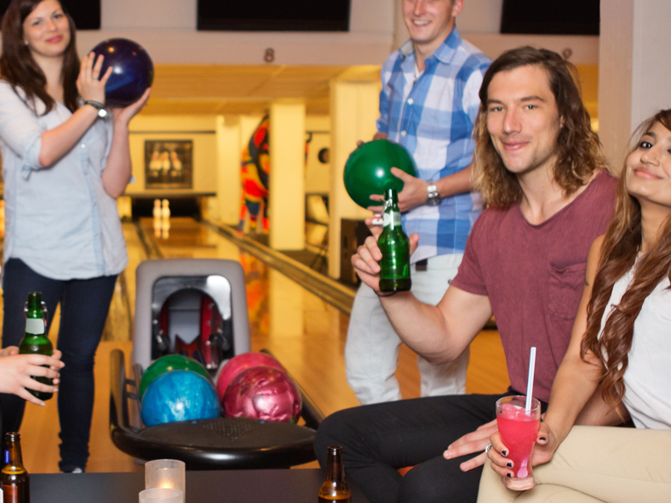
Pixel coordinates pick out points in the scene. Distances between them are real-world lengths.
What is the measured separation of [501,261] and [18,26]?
56.7 inches

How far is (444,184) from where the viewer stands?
283 centimetres

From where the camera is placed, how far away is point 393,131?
3.16 m

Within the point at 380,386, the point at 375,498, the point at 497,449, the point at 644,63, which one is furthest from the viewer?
the point at 644,63

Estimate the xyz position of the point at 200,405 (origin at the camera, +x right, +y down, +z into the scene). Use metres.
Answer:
(-0.34, 0.39, 2.77)

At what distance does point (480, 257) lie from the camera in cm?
243

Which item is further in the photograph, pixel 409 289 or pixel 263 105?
pixel 263 105

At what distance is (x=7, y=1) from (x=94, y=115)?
4.12 metres

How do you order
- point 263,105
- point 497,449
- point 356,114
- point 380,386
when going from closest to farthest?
point 497,449 → point 380,386 → point 356,114 → point 263,105

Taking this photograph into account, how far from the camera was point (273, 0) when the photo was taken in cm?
705

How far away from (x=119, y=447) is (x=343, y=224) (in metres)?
6.54

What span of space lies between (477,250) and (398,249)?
178 millimetres

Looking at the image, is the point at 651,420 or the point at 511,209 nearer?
the point at 651,420

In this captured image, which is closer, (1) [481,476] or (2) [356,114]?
(1) [481,476]

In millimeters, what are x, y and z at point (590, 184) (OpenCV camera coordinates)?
(496, -129, 2310)

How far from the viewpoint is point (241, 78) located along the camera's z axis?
9571 mm

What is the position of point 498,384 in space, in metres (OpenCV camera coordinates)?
(0.71, 0.59, 5.08)

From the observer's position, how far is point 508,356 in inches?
95.4

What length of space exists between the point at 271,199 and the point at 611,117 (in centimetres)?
845

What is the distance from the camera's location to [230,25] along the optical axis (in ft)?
23.1

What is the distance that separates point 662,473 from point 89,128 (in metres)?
1.80

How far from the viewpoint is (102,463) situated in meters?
3.67

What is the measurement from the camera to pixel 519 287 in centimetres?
229
